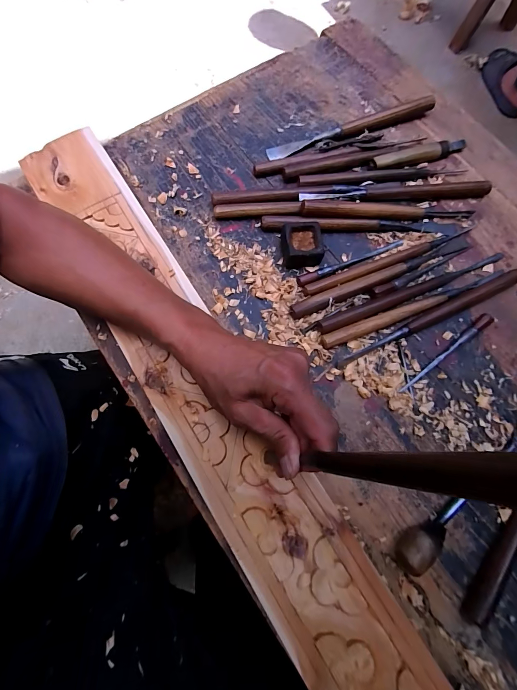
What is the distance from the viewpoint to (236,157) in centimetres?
42.6

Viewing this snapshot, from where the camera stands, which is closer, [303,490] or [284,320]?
[303,490]

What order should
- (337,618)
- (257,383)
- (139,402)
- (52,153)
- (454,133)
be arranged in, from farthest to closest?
1. (454,133)
2. (52,153)
3. (139,402)
4. (337,618)
5. (257,383)

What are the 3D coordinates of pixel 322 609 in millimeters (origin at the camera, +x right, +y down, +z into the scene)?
(54, 222, 278)

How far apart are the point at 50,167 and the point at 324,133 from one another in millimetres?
365

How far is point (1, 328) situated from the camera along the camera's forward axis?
2.626 feet

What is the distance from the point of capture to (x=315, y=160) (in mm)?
415

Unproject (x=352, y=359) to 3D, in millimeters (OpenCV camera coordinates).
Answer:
(106, 16, 358)

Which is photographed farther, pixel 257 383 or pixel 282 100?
pixel 282 100

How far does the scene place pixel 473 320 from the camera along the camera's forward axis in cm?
37.6

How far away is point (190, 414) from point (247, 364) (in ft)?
0.333

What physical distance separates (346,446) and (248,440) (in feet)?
0.353

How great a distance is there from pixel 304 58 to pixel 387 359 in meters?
0.487

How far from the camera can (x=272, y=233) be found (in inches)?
15.65

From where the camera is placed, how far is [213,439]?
0.304 metres

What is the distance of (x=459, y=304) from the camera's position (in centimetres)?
36.6

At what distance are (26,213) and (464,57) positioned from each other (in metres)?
1.662

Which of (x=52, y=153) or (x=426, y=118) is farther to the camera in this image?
(x=426, y=118)

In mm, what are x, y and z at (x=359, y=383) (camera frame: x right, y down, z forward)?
(112, 41, 351)

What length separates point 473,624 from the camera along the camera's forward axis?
302 mm

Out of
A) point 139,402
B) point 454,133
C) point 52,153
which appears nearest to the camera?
point 139,402

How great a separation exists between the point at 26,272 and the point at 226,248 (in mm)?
210

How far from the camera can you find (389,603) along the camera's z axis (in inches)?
11.05
